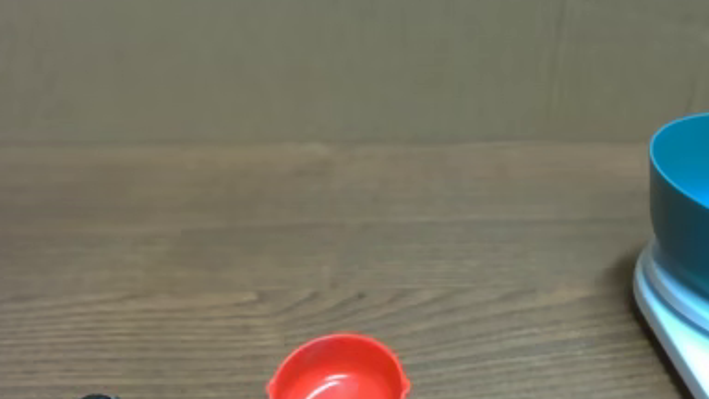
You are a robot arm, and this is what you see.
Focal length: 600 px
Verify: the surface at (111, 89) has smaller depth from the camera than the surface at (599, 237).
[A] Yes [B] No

B

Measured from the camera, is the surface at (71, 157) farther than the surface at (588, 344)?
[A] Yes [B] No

A

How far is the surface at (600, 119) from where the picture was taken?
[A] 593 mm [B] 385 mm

A

